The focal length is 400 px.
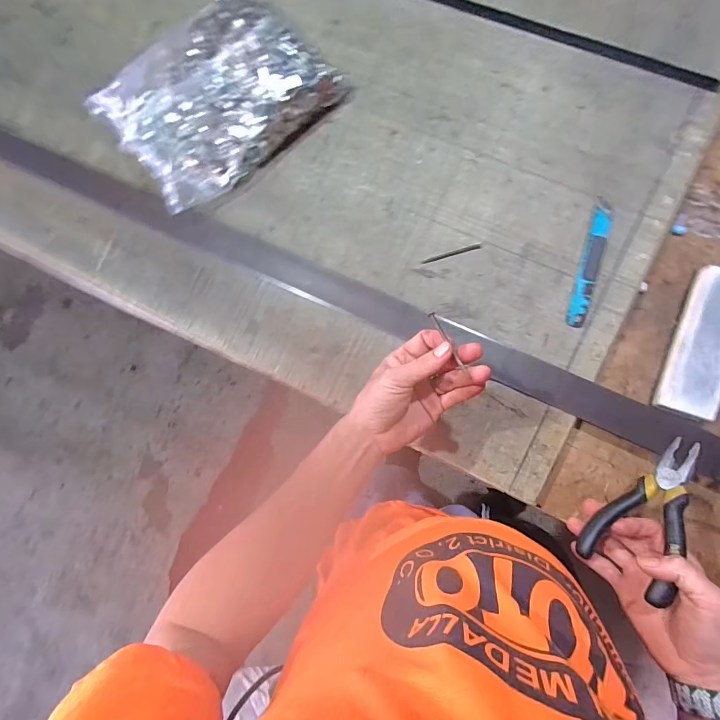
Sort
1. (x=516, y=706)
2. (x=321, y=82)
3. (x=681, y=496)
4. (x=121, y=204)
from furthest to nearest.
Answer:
1. (x=121, y=204)
2. (x=321, y=82)
3. (x=681, y=496)
4. (x=516, y=706)

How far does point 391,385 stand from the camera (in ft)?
1.202

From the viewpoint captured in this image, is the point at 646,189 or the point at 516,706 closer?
the point at 516,706

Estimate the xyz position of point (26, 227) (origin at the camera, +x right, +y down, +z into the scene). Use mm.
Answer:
(-494, -195, 660)

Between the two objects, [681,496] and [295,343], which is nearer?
[681,496]

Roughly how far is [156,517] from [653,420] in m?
1.578

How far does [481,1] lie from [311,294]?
1.532 ft

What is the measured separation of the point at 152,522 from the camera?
4.874ft

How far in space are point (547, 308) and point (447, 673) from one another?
422mm

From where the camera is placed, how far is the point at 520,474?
477 millimetres

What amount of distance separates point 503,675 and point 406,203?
51.9cm

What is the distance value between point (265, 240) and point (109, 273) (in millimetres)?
237

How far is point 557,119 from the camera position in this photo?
519 millimetres

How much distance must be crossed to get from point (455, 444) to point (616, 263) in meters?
0.305

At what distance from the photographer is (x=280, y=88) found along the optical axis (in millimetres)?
548

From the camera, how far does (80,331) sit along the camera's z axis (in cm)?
161.5

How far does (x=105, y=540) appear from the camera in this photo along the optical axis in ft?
5.022

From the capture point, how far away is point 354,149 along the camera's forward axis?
575 mm

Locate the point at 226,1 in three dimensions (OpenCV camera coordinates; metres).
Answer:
(-0.170, -0.468, 0.572)

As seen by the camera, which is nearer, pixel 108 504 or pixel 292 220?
pixel 292 220

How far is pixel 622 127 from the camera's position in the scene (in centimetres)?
49.4

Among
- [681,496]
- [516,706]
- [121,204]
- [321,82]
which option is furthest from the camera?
[121,204]

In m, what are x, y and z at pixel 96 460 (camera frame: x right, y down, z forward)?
(-0.972, 0.382, 1.566)
